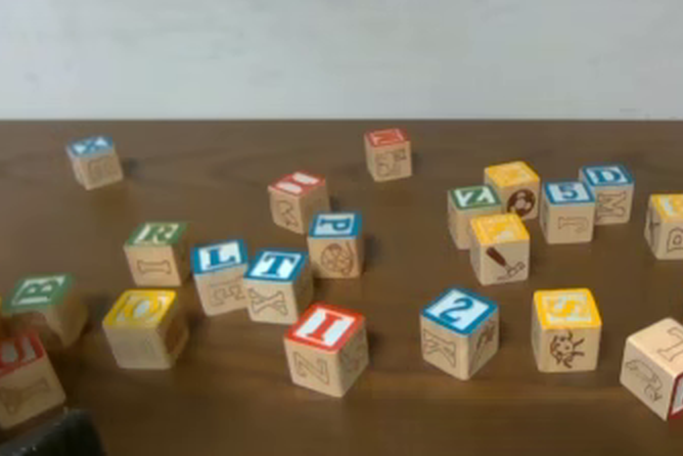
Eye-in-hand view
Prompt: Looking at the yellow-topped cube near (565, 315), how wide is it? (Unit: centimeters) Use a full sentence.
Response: For the yellow-topped cube near (565, 315), the width is 3.2 cm.

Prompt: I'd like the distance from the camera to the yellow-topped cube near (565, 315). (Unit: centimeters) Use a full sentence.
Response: The range from the camera to the yellow-topped cube near (565, 315) is 32.4 cm.

